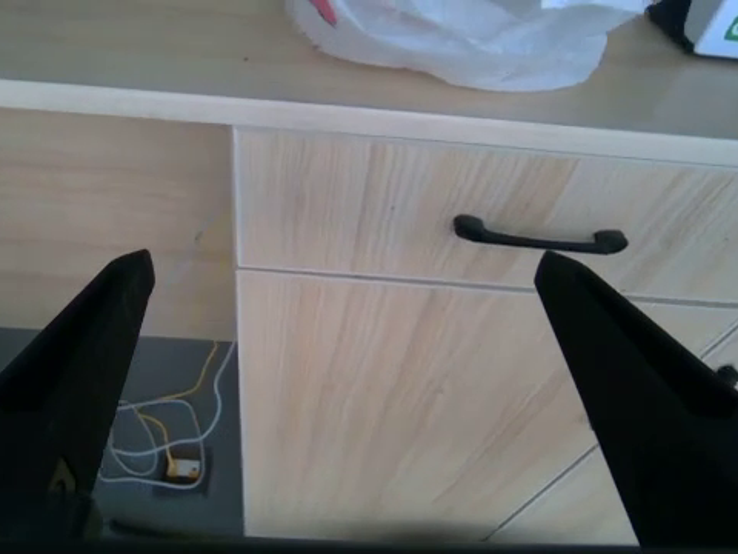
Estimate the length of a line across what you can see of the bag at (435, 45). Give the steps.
Physical span ≈ 19.5 cm
Edge pixels: (317, 45), (605, 45)
Span in pixels = 605 − 317 = 288 px
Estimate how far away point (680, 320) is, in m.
0.457
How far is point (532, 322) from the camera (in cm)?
46.0
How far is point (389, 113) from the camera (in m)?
0.306
